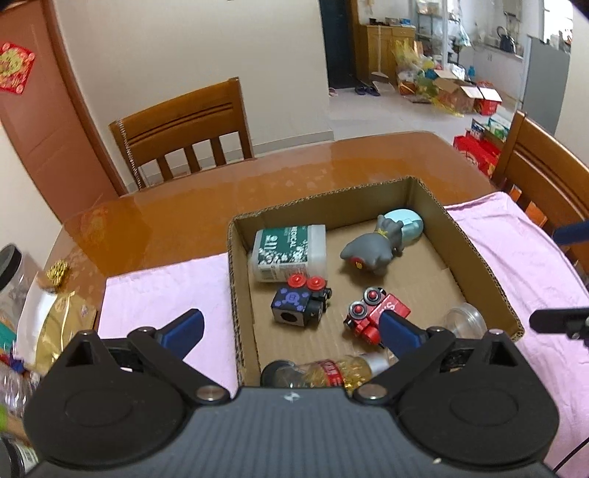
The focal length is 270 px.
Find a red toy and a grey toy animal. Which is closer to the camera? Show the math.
Red toy: pixel (364, 312), depth ≈ 24.7 cm
Grey toy animal: pixel (369, 251), depth ≈ 28.5 cm
Depths: 24.7 < 28.5
Answer: red toy
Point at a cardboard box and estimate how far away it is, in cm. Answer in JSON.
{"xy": [438, 273], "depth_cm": 29.6}
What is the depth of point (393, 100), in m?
2.662
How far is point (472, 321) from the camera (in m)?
0.200
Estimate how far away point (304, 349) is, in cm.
26.3
